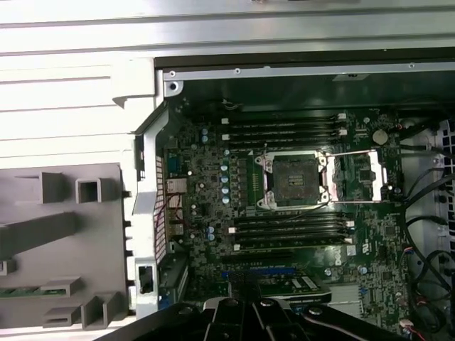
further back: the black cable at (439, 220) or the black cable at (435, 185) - the black cable at (439, 220)
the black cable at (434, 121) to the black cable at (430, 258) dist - 0.185m
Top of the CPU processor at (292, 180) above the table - 0.018m
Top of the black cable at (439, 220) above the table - 0.024m
